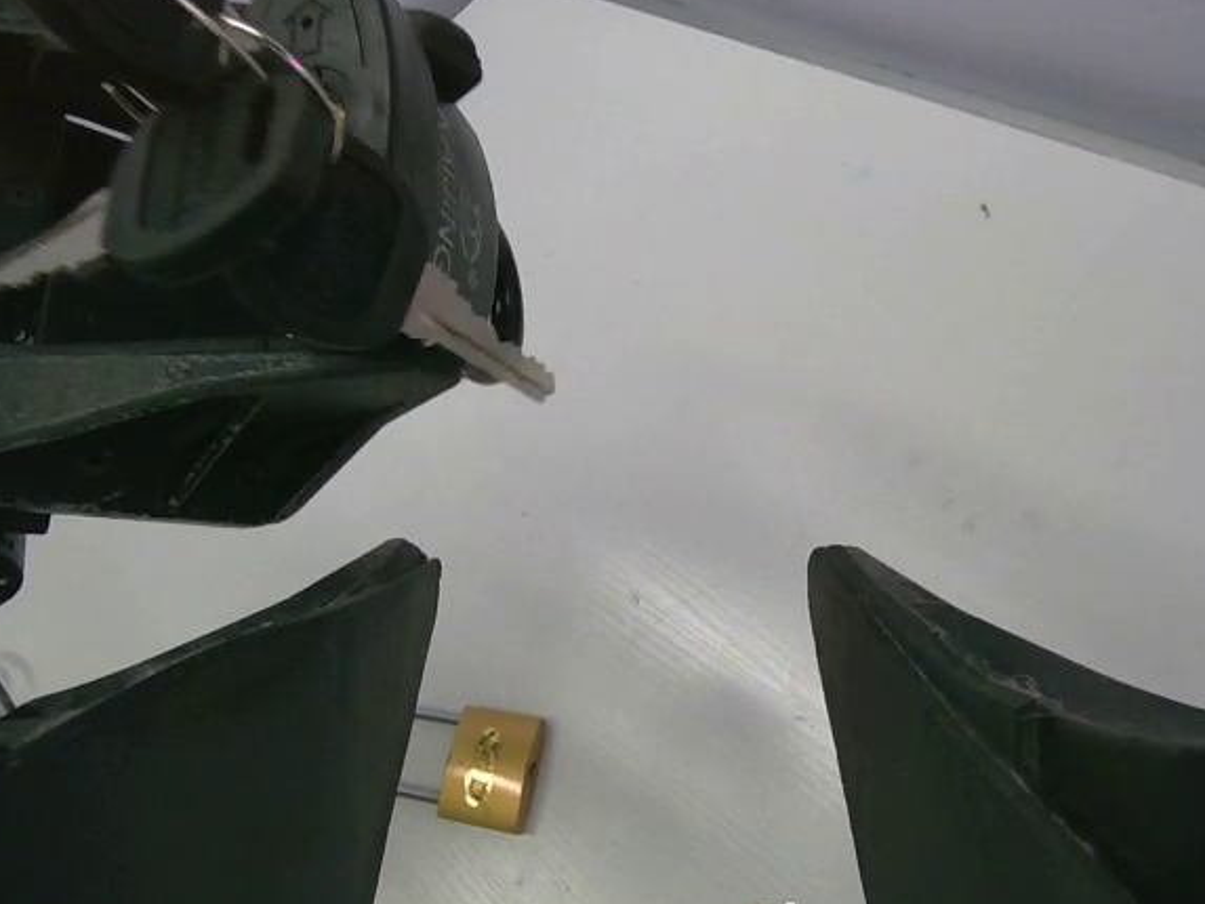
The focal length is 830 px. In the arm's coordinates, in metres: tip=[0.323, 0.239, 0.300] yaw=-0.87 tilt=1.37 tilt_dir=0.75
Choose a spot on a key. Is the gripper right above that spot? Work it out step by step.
Key: at (226, 167)
Where the gripper would land: (779, 768)
Gap right in the image ≈ -0.023 m
Gap up in the image ≈ 0.017 m
Image right, in the arm's axes = (cos(yaw), sin(yaw)) = (cos(-0.87), sin(-0.87)) = (0.645, -0.764)
Image up, in the arm's axes = (-sin(yaw), cos(yaw)) = (0.764, 0.645)
Move = gap right × image right + gap up × image up = -0.023 × (0.645, -0.764) + 0.017 × (0.764, 0.645) = (-0.002, 0.029) m
New position = tip + move = (0.323, 0.239) + (-0.002, 0.029) = (0.321, 0.268) m
Length of the move = √((-0.002)² + 0.029²) = 0.029 m
Lined up (within 0.02 m)? 0.029 ≥ 0.02, so no
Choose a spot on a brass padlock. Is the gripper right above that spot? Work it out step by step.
Brass padlock: at (486, 791)
Where the gripper would land: (779, 768)
Gap right in the image ≈ -0.145 m
Gap up in the image ≈ -0.009 m
Image right, in the arm's axes = (cos(yaw), sin(yaw)) = (cos(-0.87), sin(-0.87)) = (0.645, -0.764)
Image up, in the arm's axes = (-sin(yaw), cos(yaw)) = (0.764, 0.645)
Move = gap right × image right + gap up × image up = -0.145 × (0.645, -0.764) + (-0.009) × (0.764, 0.645) = (-0.100, 0.105) m
New position = tip + move = (0.323, 0.239) + (-0.100, 0.105) = (0.223, 0.344) m
Length of the move = √((-0.100)² + 0.105²) = 0.145 m
Lined up (within 0.02 m)? 0.145 ≥ 0.02, so no
